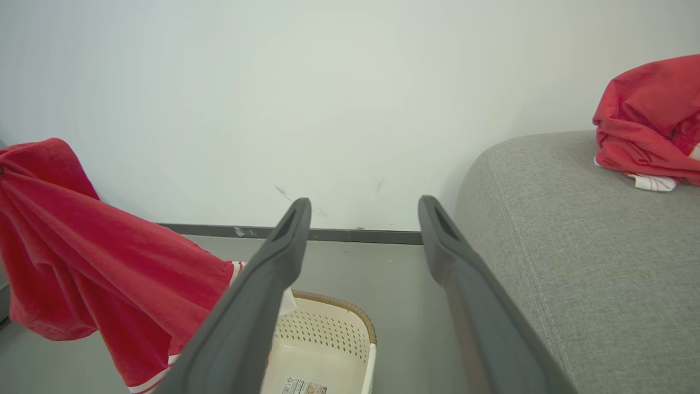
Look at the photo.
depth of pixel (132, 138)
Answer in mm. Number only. 691
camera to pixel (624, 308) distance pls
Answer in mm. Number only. 176
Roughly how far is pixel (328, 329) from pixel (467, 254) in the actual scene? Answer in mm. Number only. 473
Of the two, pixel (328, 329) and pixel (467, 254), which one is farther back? pixel (328, 329)
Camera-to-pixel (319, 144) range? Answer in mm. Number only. 576
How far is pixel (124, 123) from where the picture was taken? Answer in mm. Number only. 665
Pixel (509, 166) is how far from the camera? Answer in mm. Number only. 346
